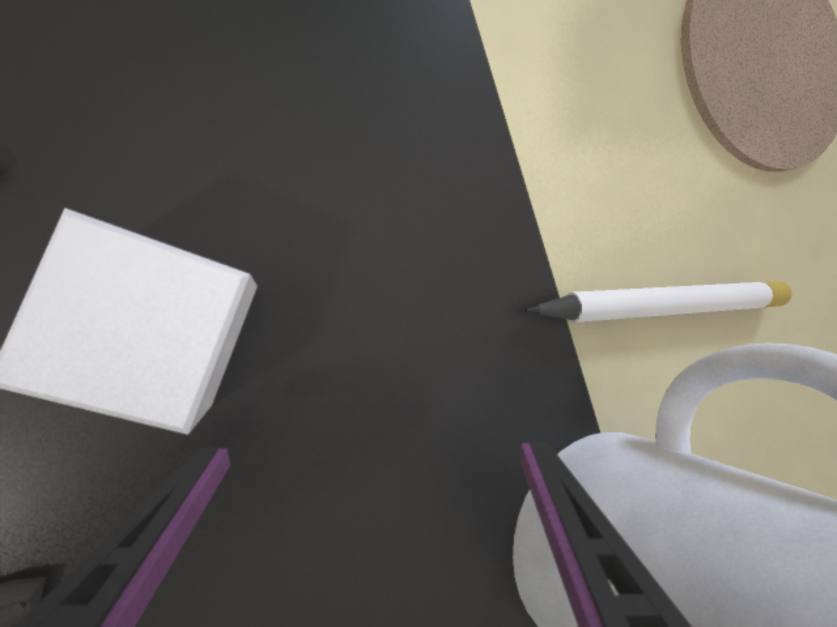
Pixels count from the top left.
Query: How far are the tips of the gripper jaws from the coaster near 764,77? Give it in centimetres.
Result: roughly 22.7 cm
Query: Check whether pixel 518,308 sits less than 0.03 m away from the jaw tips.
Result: no
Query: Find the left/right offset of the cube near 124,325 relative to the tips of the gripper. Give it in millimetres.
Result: 48 mm to the left
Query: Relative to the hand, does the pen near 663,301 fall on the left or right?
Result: right
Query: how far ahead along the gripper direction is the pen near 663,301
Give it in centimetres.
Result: roughly 6.7 cm
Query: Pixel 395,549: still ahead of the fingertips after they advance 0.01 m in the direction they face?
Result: yes
